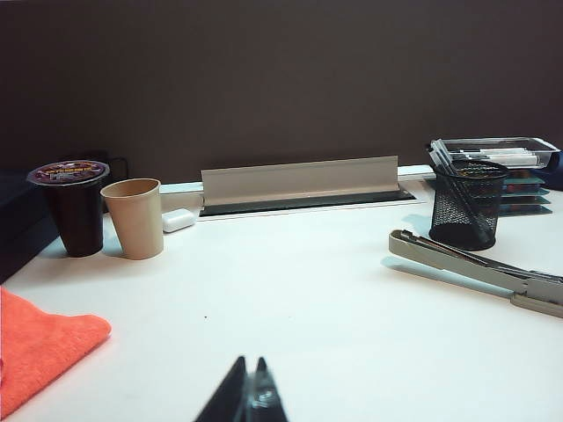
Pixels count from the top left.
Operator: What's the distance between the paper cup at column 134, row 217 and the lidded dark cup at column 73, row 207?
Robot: 78mm
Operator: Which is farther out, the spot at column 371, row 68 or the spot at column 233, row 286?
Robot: The spot at column 371, row 68
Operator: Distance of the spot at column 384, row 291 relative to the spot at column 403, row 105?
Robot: 435mm
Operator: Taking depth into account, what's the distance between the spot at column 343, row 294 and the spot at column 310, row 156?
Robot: 387mm
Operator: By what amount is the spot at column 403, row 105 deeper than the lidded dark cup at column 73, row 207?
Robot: 241mm
